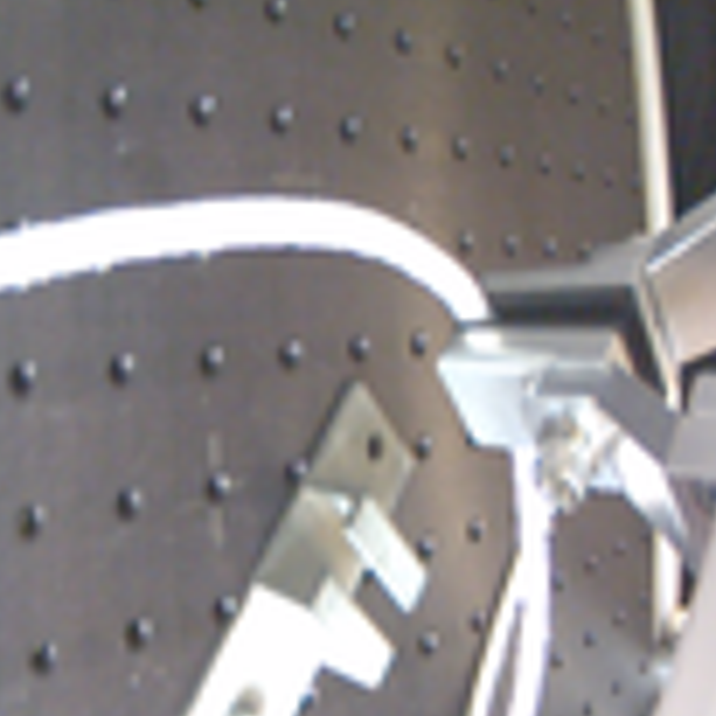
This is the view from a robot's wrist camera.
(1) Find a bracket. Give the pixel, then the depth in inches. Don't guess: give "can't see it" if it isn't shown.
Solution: (316, 587), 7in
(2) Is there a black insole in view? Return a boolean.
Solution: false
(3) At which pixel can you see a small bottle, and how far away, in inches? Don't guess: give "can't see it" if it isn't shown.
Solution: can't see it
